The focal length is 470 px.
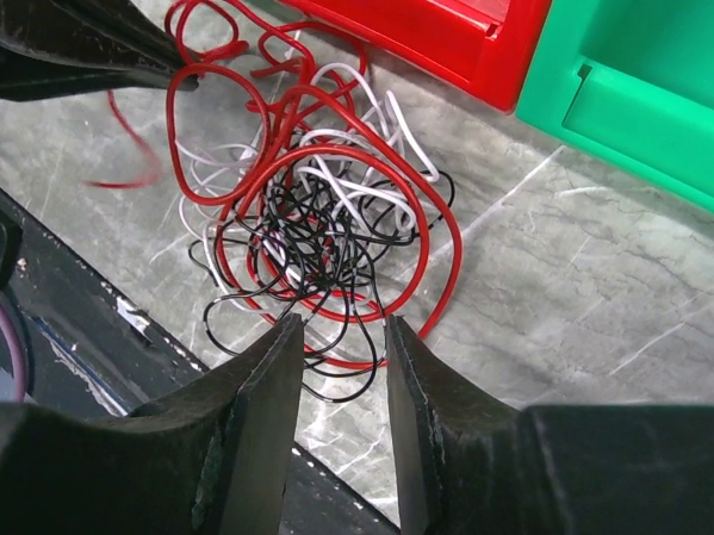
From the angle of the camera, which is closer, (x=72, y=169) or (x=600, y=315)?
(x=600, y=315)

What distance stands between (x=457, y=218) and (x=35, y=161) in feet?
0.961

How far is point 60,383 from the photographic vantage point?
1.060ft

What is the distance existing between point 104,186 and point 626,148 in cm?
28.2

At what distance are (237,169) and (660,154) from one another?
7.35 inches

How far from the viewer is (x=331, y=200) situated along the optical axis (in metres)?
0.199

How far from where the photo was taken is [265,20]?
22.6 centimetres

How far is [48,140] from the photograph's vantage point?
0.309 metres

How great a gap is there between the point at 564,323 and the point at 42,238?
33.1 cm

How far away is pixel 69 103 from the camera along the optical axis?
295 millimetres

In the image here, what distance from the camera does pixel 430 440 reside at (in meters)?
0.061

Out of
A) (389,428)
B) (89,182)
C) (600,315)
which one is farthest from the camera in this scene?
(89,182)

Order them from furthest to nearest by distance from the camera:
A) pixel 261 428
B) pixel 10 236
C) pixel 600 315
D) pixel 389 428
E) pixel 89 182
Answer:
pixel 10 236
pixel 89 182
pixel 389 428
pixel 600 315
pixel 261 428

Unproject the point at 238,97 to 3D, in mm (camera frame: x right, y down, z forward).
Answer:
(-60, -87, 238)

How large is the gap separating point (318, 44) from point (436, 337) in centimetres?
14.4

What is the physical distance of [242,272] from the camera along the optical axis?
248 millimetres

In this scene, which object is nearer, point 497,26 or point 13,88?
point 497,26

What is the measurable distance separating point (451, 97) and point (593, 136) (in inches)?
2.71

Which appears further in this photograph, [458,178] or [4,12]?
[458,178]

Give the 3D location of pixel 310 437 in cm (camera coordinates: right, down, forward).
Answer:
(-2.4, 8.8, 24.1)

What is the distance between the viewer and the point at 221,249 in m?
0.240

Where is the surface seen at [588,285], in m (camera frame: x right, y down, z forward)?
(0.088, 0.007, 0.176)

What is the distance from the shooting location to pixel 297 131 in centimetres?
21.0
